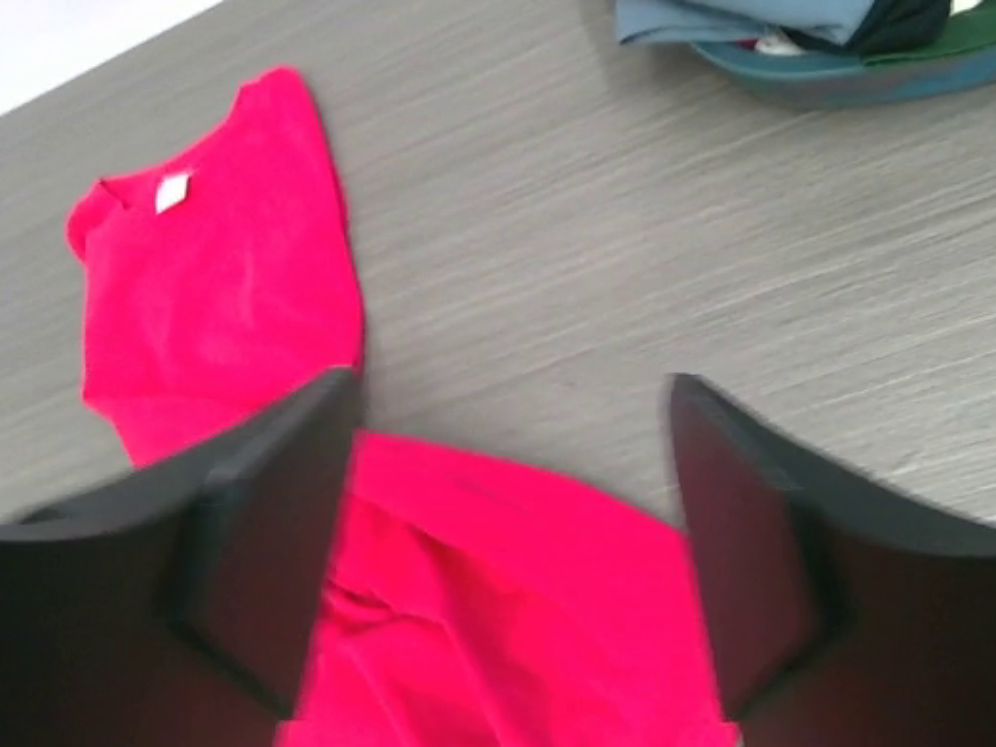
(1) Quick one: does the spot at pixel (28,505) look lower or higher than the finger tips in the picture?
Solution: lower
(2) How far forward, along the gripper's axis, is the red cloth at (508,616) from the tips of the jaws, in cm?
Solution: 3.0 cm
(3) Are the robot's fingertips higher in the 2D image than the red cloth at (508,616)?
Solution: yes
